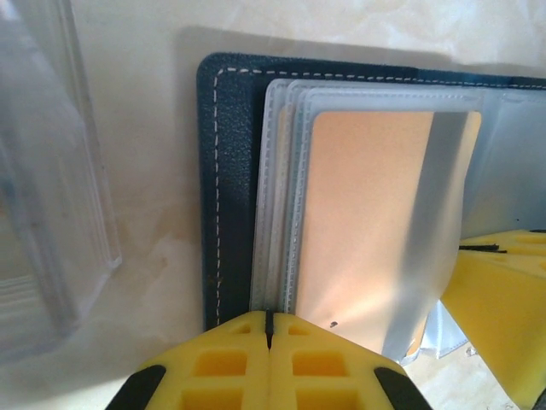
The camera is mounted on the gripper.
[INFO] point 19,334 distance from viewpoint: 7.4 cm
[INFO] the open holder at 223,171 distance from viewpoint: 7.5 cm
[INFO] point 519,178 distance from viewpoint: 11.9 cm
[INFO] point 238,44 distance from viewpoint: 7.4 cm
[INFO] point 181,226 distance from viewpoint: 8.1 cm
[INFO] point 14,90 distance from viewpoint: 5.8 cm
